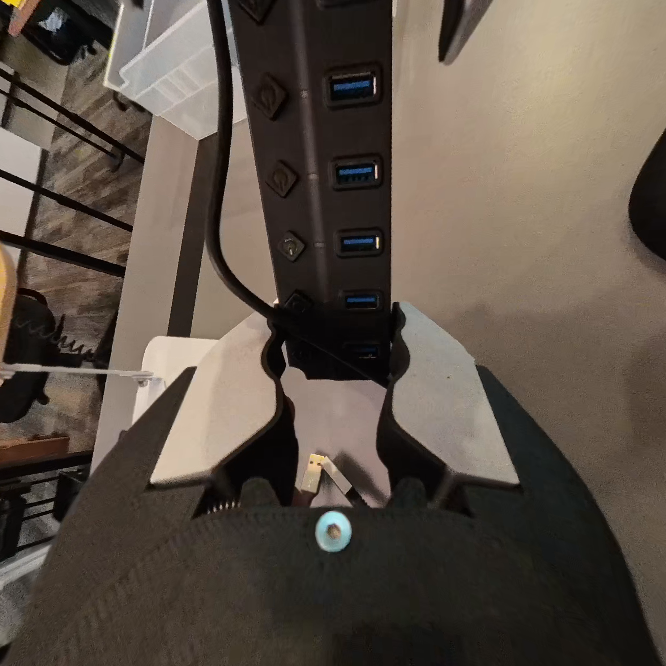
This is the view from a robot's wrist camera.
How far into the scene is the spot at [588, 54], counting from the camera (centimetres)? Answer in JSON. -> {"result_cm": 17.4}
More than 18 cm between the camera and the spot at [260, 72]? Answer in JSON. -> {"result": false}
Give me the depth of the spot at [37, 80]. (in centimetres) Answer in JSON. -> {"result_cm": 371.7}
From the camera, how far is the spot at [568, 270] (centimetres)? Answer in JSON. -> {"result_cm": 16.5}
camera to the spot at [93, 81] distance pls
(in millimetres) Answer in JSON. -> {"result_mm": 3039}
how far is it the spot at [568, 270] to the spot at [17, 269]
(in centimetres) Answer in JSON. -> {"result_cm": 475.1}
